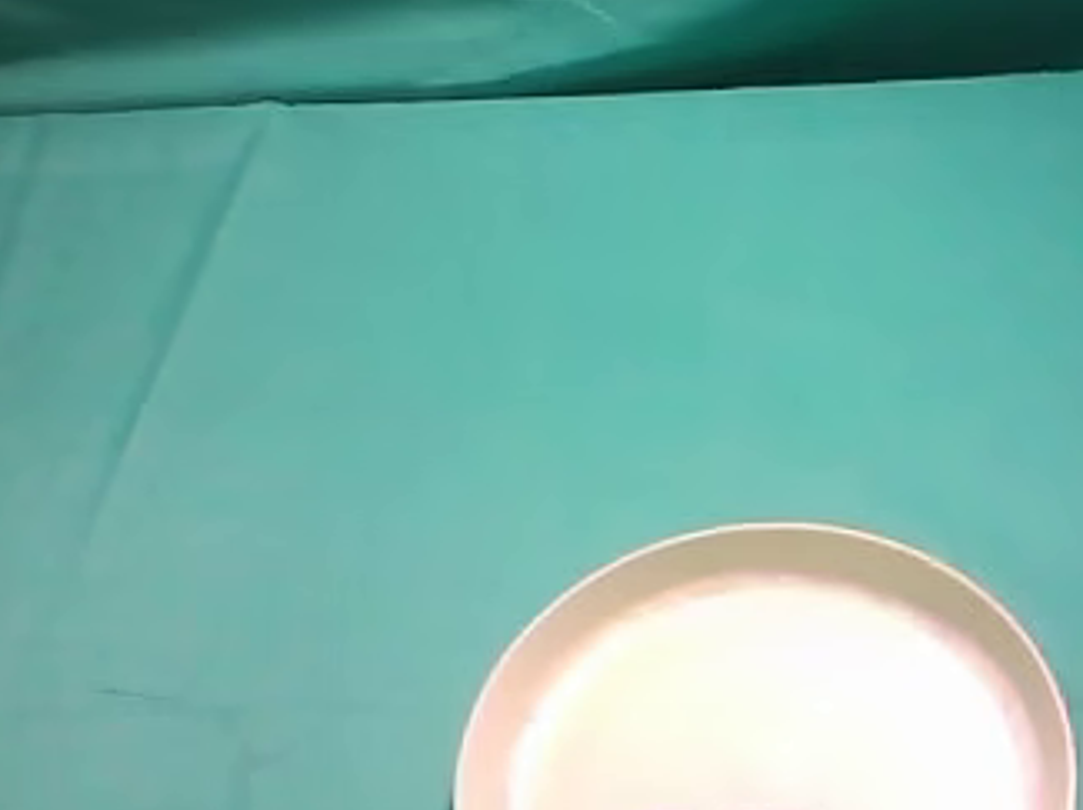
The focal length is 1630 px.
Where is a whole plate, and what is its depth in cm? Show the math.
Location: (884, 691)
Opposite edges: (454, 788), (1074, 788)
Size in pixels = 1074 - 454 = 620 px
Actual size ~ 18.5 cm
Depth = focal length * actual size / size in pixels = 1630 * 18.5 / 620 = 48.6 cm
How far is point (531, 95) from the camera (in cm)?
80.8
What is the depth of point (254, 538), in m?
0.615
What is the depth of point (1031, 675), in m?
0.510
